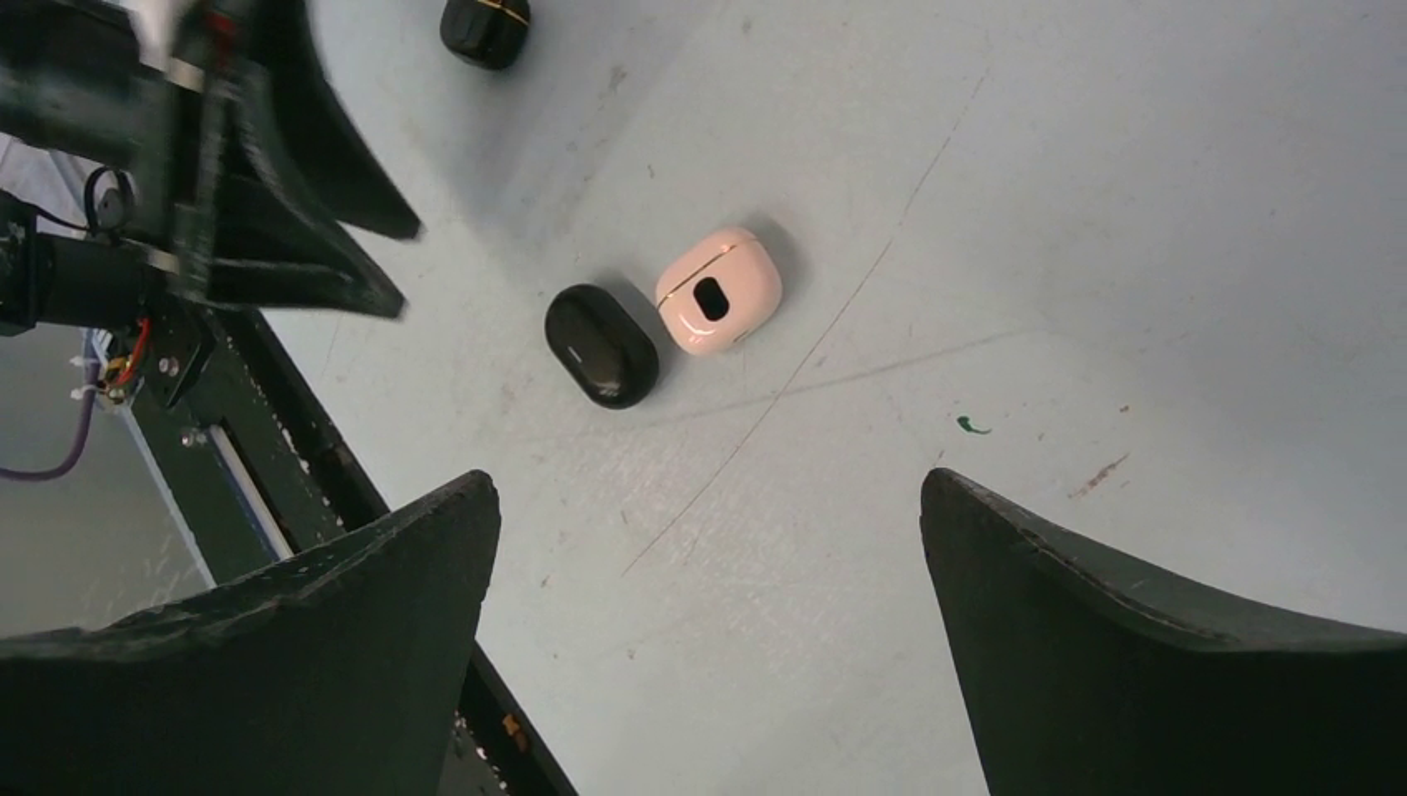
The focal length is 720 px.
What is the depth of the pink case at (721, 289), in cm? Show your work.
Physical size ≈ 5.3 cm
Edges: (668, 331), (767, 255)
Size in the image = √((767 - 668)² + (331 - 255)²) = 125 px
Depth = focal length · physical size / size in the image = 720 · 5.3 / 125 = 30.5 cm
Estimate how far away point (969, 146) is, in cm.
27.5
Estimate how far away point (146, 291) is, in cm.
52.2
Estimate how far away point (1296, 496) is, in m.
0.223
